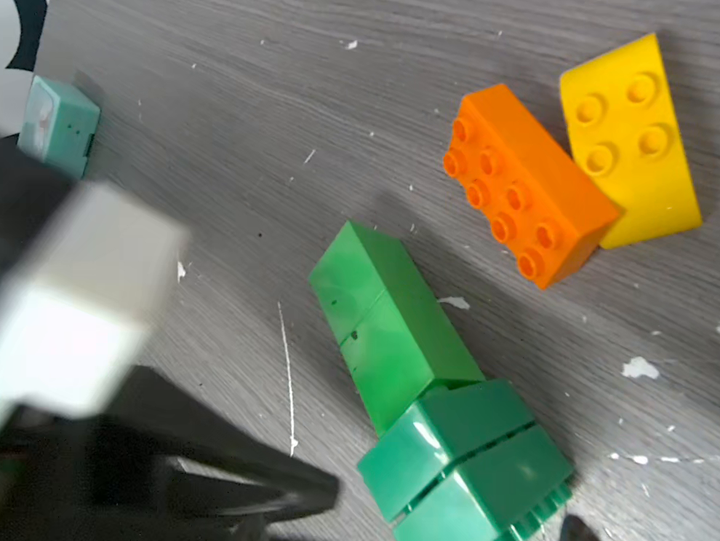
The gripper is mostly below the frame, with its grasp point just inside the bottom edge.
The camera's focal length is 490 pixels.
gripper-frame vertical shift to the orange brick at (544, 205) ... 3 centimetres up
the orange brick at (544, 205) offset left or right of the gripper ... 4 centimetres right
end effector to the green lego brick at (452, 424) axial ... 5 centimetres
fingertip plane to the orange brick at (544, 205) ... 8 centimetres
